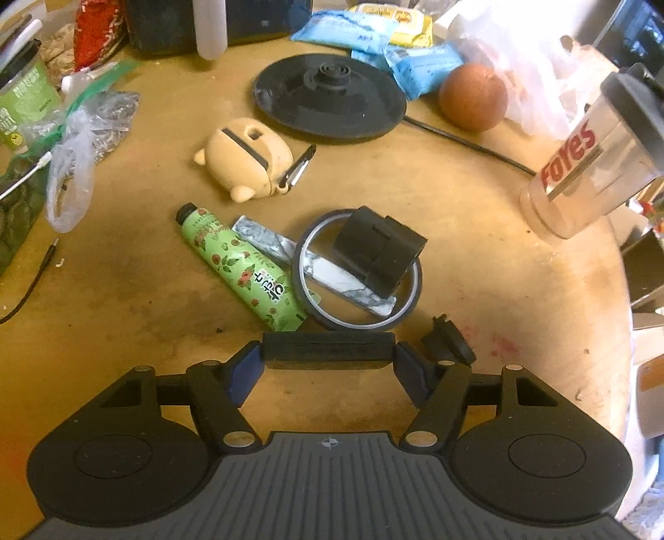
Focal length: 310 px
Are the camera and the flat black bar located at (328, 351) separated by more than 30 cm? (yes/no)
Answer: No
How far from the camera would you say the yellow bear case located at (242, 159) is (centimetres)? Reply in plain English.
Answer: The yellow bear case located at (242, 159) lies at roughly 18.8 cm from the camera.
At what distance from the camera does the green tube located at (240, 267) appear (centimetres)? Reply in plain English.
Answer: The camera sees the green tube located at (240, 267) at a depth of 18.2 cm.
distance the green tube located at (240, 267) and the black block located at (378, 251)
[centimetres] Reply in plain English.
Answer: The distance separating the green tube located at (240, 267) and the black block located at (378, 251) is roughly 8.2 cm.
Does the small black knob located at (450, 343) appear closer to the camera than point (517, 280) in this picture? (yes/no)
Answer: Yes
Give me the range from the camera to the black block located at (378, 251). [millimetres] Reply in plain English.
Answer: The distance between the lens and the black block located at (378, 251) is 178 mm.
